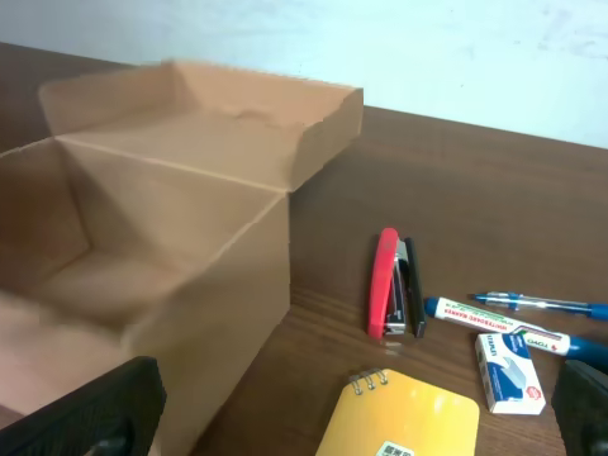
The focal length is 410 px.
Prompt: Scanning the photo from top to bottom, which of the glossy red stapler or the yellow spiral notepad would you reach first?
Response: the glossy red stapler

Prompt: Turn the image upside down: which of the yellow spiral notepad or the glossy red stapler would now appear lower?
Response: the glossy red stapler

